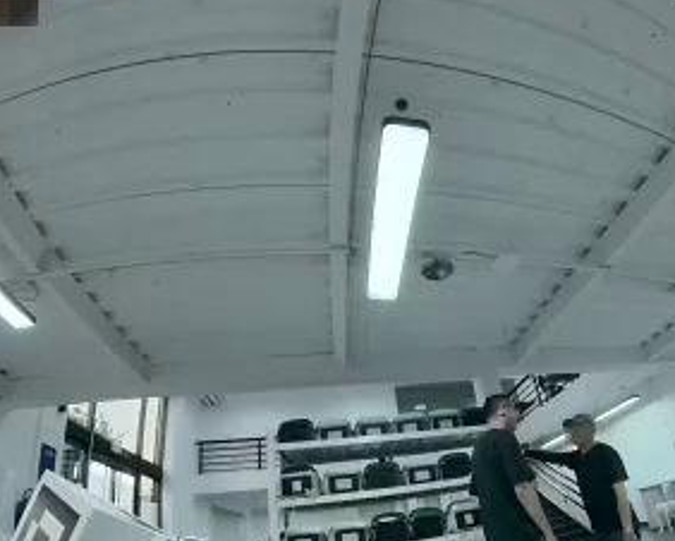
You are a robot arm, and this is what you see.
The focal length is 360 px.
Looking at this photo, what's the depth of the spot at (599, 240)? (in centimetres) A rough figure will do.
237 centimetres
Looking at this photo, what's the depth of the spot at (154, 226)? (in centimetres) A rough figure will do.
248 centimetres
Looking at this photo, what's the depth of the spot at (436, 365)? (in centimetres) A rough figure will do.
357 centimetres
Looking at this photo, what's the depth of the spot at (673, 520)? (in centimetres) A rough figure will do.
266 centimetres
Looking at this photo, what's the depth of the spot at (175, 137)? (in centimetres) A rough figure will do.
204 centimetres
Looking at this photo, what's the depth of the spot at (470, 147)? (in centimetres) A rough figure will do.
203 centimetres
